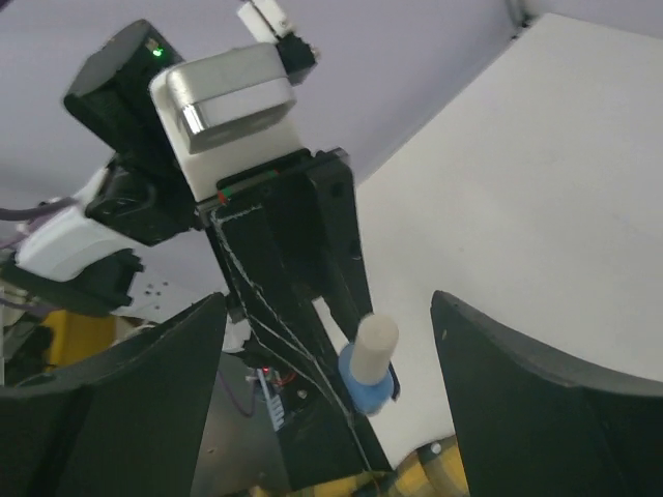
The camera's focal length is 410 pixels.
The distance between the lens and the surface at (215, 320) is 13.6 centimetres.
The photo places the surface at (68, 241) at a depth of 35.9 centimetres.
From the lens, the surface at (260, 82) is about 14.5 centimetres away.
